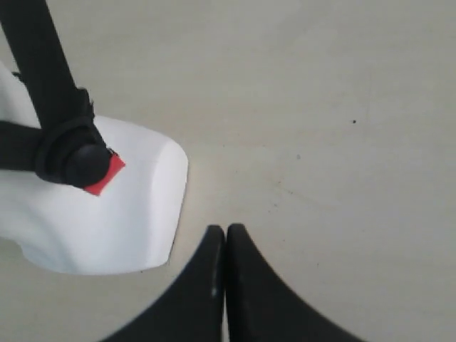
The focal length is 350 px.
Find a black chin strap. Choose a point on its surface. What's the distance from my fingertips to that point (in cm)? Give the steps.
Where the fingertips would meet: at (225, 249), depth ≈ 12.0 cm
Black chin strap: at (67, 152), depth ≈ 15.7 cm
Forward = object depth - fingertip depth = 15.7 - 12.0 = 3.7 cm
Right of the fingertips ≈ -7.0 cm
Down from the fingertips ≈ -3.3 cm
Distance = sqrt(forward^2 + right^2 + down^2) = sqrt(3.7^2 + (-7.0)^2 + (-3.3)^2) = 8.6 cm
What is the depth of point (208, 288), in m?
0.079
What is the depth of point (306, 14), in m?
0.384
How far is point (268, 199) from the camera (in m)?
0.322
